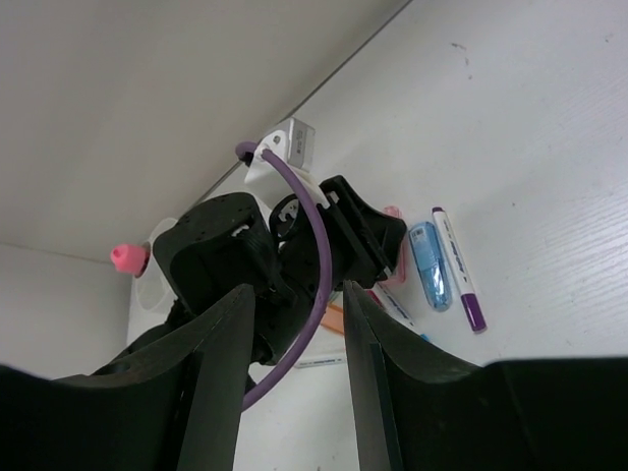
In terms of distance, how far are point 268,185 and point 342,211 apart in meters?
0.07

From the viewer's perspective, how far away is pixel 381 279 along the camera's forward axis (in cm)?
33.5

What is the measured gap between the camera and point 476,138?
0.39 metres

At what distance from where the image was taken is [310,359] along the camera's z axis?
0.45m

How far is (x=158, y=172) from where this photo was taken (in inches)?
29.48

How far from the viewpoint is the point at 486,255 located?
0.35 metres

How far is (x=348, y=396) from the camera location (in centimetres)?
40.7

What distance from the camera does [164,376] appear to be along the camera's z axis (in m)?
0.07

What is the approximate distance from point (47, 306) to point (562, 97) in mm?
961

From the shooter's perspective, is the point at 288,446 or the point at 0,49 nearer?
the point at 288,446

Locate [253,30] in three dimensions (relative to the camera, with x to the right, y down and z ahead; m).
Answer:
(-0.082, -0.280, 0.547)

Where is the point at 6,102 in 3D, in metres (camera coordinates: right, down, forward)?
(-0.445, -0.193, 0.575)

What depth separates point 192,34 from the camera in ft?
1.77

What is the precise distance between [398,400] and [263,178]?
0.24m

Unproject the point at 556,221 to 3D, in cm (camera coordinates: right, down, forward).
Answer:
(19.1, -1.1, 31.5)

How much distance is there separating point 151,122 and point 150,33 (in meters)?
0.16

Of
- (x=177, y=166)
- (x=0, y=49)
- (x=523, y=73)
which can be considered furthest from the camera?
(x=177, y=166)

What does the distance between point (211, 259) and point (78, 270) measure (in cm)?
84.8

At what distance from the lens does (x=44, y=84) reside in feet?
1.85

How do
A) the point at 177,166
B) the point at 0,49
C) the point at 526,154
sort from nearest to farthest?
1. the point at 526,154
2. the point at 0,49
3. the point at 177,166

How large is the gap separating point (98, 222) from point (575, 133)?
33.25 inches

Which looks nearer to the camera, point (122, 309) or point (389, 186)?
point (389, 186)

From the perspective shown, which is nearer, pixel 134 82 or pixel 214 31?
pixel 214 31
